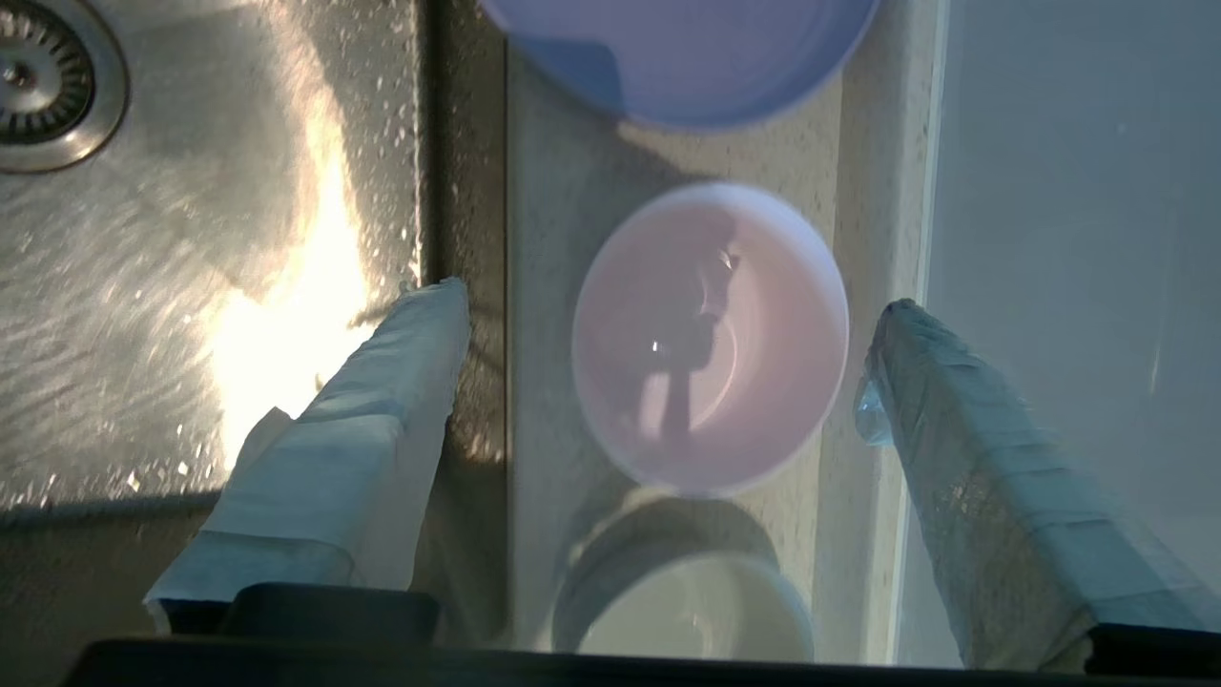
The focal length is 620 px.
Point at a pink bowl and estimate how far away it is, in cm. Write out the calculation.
Pixel: (711, 338)
Edges: (674, 488), (744, 185)
Apparent size = √((744 − 674)² + (488 − 185)²) = 311 px
True size ≈ 13.6 cm
Distance from the camera = focal length × true size ÷ apparent size = 620 × 13.6 ÷ 311 = 27.1 cm
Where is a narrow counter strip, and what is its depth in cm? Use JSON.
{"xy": [548, 238], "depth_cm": 26.5}
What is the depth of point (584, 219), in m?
0.269
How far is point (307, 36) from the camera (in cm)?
41.8
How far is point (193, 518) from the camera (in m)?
0.404
